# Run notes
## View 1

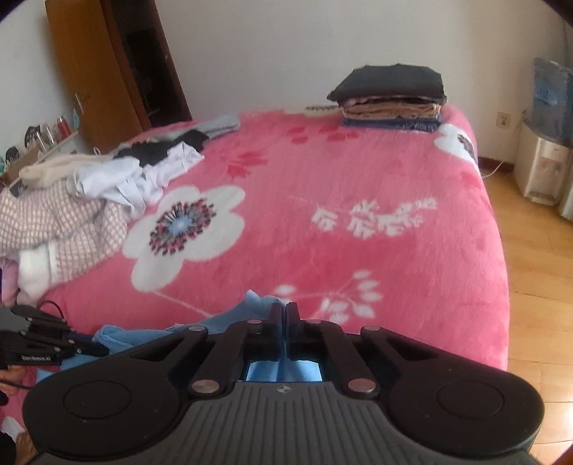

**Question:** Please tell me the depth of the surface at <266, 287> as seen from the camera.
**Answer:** The surface at <266, 287> sits about 29.1 cm away.

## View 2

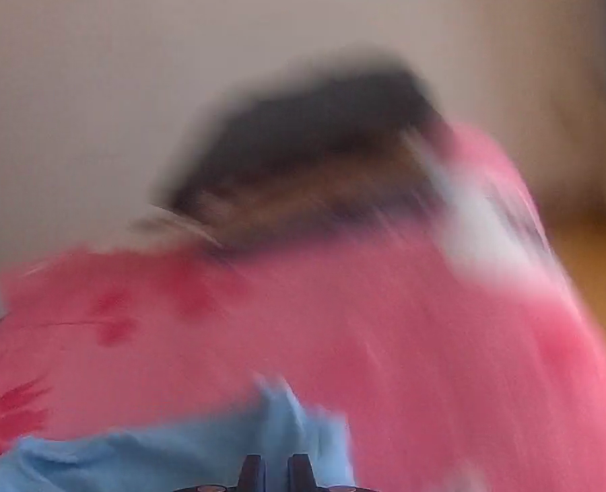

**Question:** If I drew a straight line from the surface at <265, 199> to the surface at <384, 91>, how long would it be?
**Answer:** About 14.5 cm.

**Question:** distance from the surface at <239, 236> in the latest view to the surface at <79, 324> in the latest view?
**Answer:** About 18.9 cm.

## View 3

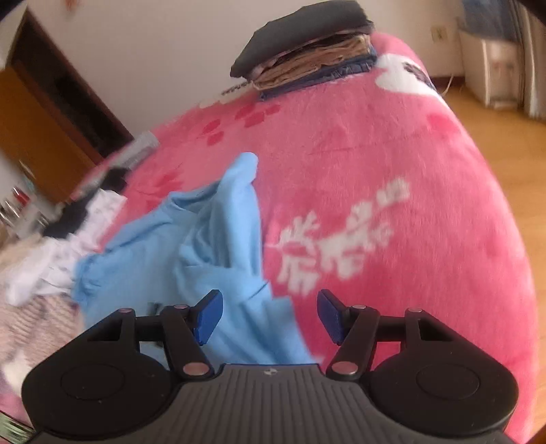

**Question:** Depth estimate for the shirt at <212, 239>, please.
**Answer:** Approximately 24.6 cm.

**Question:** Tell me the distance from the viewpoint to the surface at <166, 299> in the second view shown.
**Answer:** 45.6 cm from the camera.

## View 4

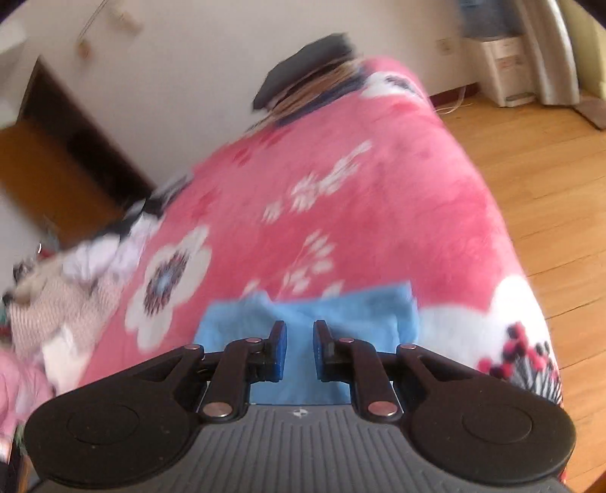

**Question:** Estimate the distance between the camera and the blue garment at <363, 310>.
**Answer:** Depth: 18.4 cm.

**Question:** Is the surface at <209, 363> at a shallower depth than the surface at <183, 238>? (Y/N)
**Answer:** Y

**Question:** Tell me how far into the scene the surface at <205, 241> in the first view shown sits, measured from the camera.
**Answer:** It's about 37.6 cm away.

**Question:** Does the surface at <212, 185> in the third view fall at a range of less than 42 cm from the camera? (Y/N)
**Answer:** Y

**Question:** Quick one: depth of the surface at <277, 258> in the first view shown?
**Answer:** That's 31.8 cm.

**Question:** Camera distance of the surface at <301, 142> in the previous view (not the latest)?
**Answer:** Roughly 30.4 cm.

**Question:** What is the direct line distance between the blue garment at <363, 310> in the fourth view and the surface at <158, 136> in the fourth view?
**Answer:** It's about 205.4 cm.

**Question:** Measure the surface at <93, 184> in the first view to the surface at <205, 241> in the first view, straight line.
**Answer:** Roughly 22.3 cm in a straight line.

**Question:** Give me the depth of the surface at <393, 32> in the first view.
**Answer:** It's roughly 93.9 cm from the lens.

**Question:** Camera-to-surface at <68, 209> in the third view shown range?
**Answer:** Maybe 46.1 cm.

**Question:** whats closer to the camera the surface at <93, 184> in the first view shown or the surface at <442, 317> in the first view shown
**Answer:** The closer one is the surface at <442, 317> in the first view shown.

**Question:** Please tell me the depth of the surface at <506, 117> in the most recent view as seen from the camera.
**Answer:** About 92.7 cm from the camera.

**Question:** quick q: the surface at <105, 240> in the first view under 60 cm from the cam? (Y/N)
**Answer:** Y

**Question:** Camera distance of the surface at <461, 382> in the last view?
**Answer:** 6.3 cm from the camera.

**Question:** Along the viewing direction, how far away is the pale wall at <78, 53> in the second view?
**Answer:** Approximately 127.3 cm.

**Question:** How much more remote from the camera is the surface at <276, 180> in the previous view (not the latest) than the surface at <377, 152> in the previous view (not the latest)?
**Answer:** The surface at <276, 180> in the previous view (not the latest) sits 4.8 cm further back.

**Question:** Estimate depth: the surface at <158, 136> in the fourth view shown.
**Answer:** Looks like 168.8 cm.

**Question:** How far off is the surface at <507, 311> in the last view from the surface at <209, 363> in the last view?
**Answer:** Around 18.3 cm.

